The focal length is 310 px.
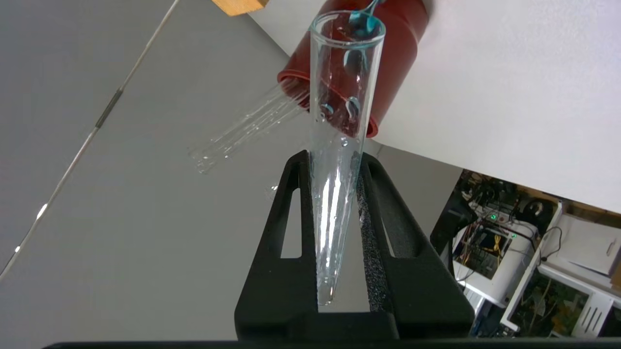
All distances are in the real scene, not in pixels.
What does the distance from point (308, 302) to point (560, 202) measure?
9.377ft

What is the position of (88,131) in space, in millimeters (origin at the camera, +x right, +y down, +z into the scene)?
(-222, -41, 315)

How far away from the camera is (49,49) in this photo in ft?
0.91

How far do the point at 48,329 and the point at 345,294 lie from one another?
502mm

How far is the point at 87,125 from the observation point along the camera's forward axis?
1.026ft

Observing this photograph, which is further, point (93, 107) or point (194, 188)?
point (194, 188)

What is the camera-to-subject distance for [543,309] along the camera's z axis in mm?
2484

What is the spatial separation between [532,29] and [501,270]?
275.1 centimetres

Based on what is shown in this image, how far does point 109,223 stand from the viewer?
352 mm

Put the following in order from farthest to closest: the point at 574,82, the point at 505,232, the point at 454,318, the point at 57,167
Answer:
the point at 505,232 → the point at 57,167 → the point at 574,82 → the point at 454,318

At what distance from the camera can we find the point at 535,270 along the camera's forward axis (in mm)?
2310

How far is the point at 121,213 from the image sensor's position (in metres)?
0.36

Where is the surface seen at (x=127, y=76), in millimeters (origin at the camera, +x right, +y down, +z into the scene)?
(-186, -99, 321)

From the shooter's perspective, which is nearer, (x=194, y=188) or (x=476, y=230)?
(x=194, y=188)

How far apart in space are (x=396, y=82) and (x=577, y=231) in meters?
2.68

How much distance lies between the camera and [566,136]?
0.26 metres

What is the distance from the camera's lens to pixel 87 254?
1.137 feet

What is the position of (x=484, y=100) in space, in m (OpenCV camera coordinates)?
(0.159, -0.065, 0.279)

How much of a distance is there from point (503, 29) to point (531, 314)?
123.62 inches

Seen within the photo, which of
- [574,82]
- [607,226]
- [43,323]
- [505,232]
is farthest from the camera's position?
[505,232]

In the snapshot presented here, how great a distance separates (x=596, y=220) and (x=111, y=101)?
279.9 cm

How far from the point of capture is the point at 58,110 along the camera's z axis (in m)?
0.29

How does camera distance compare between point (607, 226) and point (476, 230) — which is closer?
point (607, 226)
